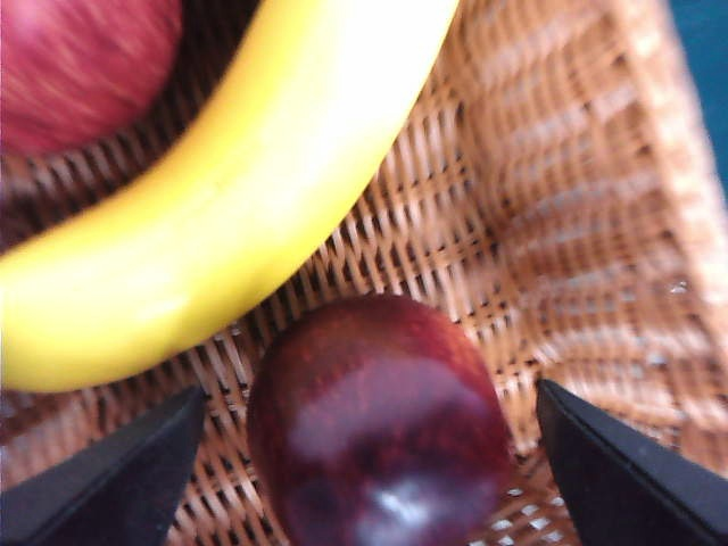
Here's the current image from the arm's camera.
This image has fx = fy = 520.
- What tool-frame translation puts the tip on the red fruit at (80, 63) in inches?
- 2.3 in left; 2.9 in up; 0.1 in forward
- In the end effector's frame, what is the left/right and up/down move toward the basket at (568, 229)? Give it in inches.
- 2.1 in right; 1.3 in up
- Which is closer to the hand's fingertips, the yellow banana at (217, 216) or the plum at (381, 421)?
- The plum
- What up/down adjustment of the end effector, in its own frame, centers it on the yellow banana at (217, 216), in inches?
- 1.7 in up
